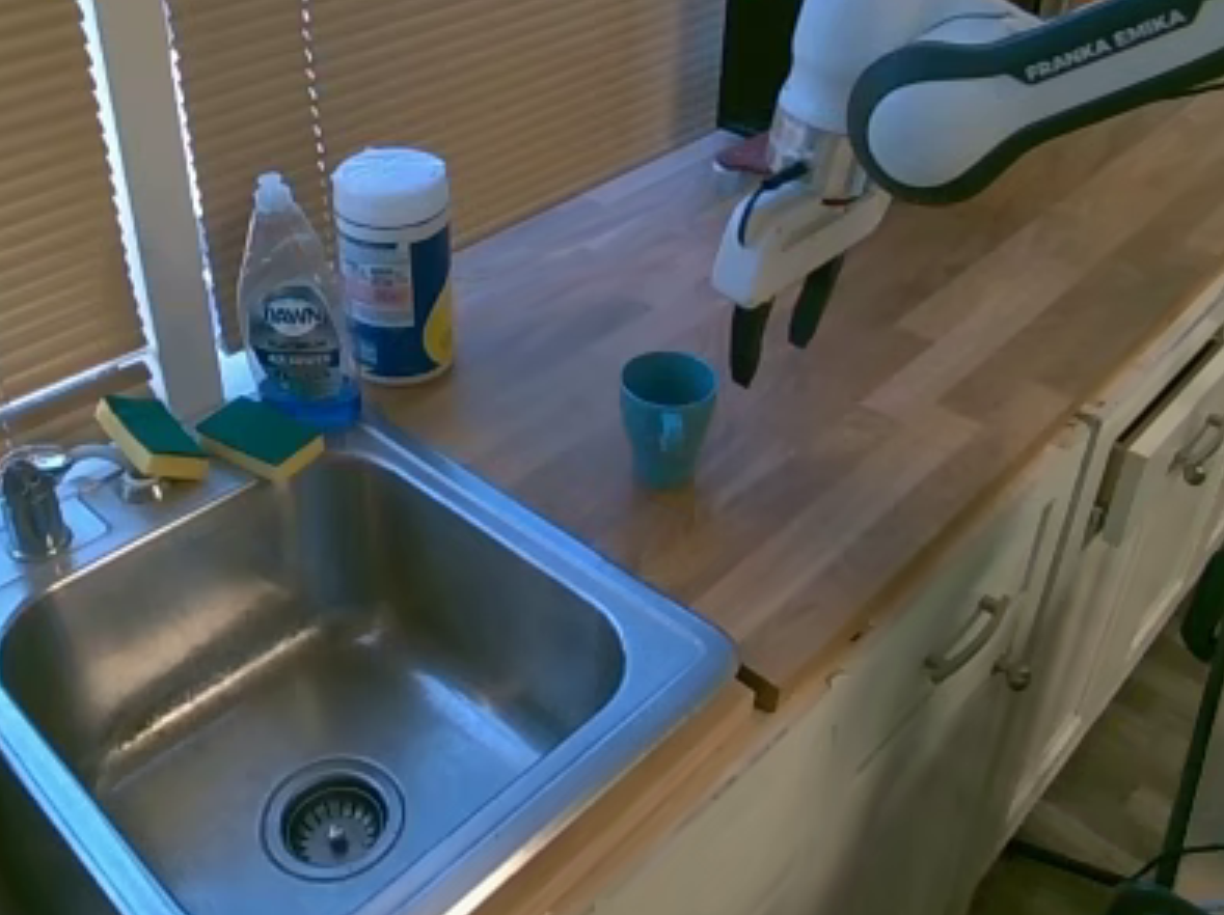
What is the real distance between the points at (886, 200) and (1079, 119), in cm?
29.4
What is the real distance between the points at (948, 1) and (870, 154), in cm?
13.0
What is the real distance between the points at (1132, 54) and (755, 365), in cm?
37.4
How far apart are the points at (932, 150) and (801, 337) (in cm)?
32.5
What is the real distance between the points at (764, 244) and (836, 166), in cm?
7.5
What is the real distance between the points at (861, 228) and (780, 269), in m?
0.120
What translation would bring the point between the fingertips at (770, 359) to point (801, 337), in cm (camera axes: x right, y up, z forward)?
3.0, 1.7, 2.1
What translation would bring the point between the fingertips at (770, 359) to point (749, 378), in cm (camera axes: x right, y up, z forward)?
-2.6, -1.3, -4.1
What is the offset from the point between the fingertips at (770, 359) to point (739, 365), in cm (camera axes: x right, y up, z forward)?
-3.3, -0.3, -4.1
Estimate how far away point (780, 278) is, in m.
0.904
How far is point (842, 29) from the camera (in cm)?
82.2
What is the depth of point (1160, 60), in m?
0.666
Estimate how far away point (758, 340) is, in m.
0.947
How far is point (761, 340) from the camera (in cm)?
95.1
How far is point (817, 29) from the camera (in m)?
0.836
